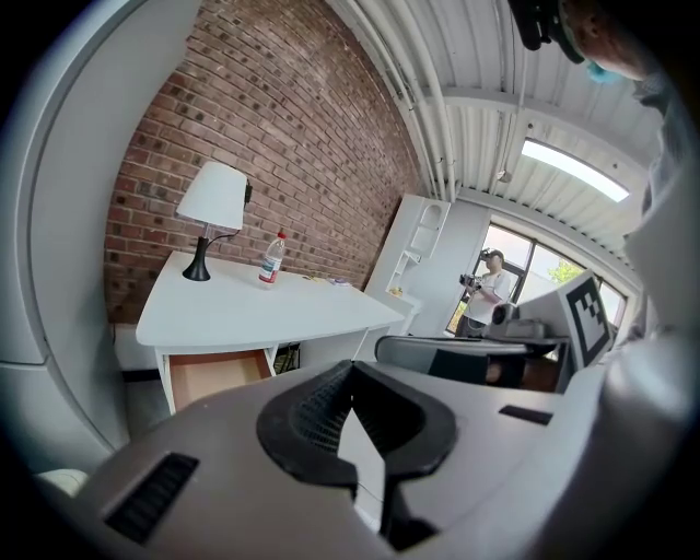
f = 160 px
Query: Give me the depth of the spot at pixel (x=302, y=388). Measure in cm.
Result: 6.5 centimeters
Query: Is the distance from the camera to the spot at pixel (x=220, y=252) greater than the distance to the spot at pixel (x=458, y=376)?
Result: Yep
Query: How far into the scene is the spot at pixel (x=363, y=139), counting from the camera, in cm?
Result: 108.5 centimeters
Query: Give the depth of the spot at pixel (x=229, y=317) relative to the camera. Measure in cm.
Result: 35.6 centimeters
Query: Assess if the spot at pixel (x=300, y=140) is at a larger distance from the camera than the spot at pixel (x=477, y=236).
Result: Nope
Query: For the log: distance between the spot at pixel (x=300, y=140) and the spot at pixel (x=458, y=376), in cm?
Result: 114.2 centimeters
